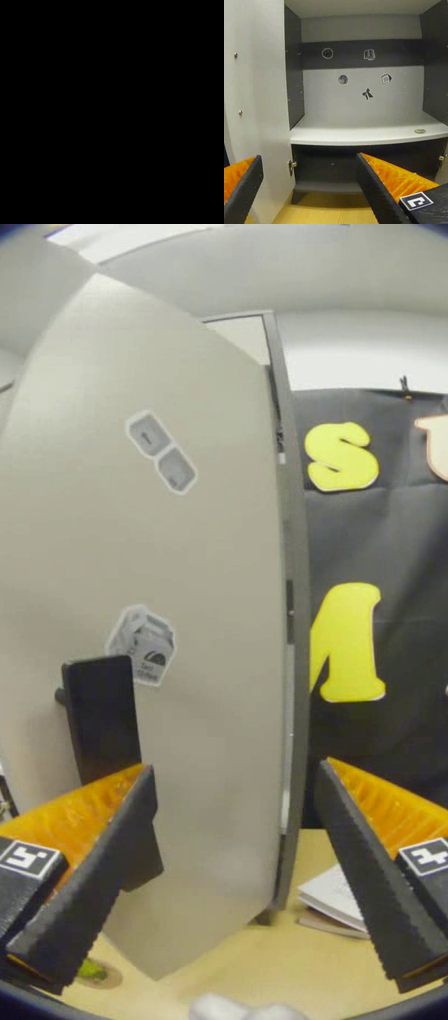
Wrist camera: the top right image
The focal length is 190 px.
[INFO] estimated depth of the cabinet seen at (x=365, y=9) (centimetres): 55.8
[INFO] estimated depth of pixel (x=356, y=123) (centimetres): 64.4
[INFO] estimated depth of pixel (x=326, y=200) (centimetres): 66.9
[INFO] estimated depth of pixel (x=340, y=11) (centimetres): 58.4
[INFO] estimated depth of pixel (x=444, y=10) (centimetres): 41.4
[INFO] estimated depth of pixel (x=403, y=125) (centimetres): 60.1
